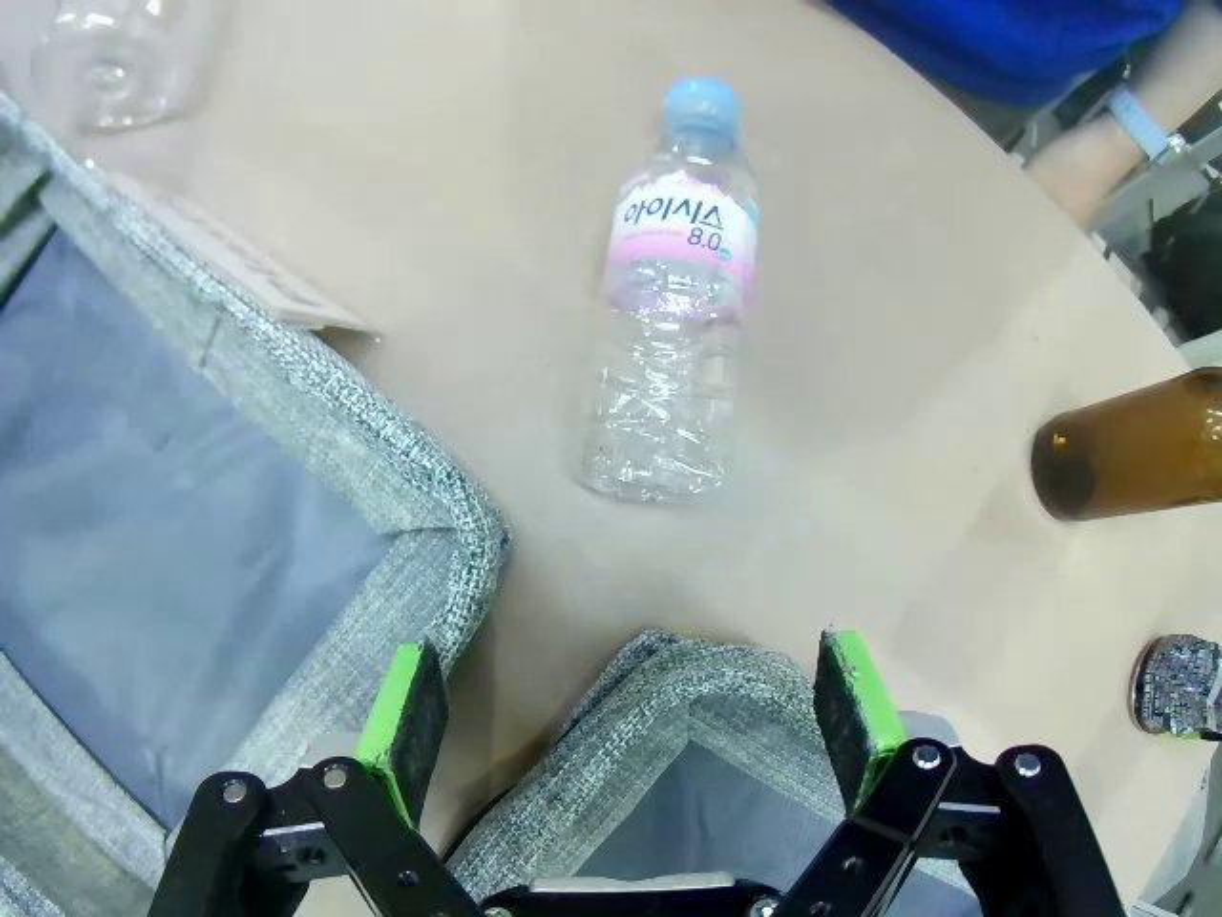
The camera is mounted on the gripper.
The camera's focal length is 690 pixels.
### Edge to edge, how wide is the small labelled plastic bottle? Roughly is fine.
5 cm

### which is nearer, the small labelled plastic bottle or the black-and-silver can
The small labelled plastic bottle

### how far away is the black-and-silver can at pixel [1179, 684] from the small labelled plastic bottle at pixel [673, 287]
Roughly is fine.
34 cm

